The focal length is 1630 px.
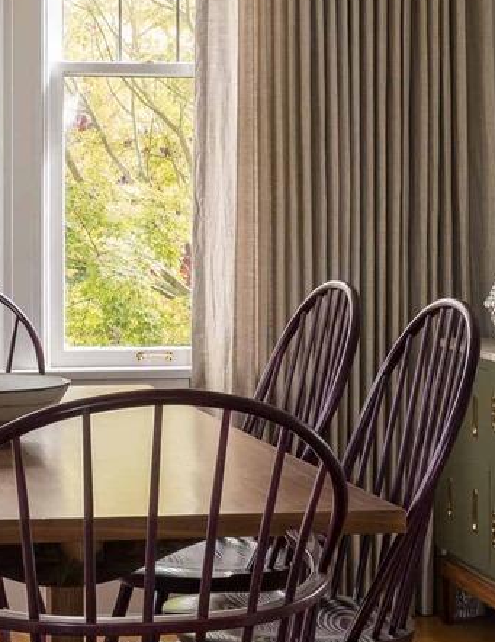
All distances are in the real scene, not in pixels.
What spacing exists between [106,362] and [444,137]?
1279mm

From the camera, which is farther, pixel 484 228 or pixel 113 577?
pixel 484 228

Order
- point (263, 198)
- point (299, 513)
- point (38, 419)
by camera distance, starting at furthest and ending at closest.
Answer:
point (263, 198) > point (299, 513) > point (38, 419)

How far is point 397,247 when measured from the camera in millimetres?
5078

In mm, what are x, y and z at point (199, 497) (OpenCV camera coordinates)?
(-71, 262, 2414)

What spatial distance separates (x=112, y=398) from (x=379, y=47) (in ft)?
10.8

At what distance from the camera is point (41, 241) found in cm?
504

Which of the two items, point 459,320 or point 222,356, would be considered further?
point 222,356

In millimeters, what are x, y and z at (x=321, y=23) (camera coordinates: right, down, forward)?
(228, -914, 5009)

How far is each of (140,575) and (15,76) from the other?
2.29 m

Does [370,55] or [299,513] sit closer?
[299,513]

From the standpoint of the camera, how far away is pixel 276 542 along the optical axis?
321cm

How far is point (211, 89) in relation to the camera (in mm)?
4998

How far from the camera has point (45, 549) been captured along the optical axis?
2439mm

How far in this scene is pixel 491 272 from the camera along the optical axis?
16.9 ft

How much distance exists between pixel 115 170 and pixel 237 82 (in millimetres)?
491

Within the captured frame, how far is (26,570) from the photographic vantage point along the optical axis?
75.8 inches

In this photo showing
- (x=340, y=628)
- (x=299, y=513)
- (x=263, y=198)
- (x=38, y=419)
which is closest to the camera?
(x=38, y=419)

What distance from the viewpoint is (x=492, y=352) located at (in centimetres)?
462

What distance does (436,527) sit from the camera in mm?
5022

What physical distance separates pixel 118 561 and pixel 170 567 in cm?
83

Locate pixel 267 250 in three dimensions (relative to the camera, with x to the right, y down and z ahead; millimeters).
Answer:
(63, -217, 5008)

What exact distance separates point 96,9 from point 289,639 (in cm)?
309
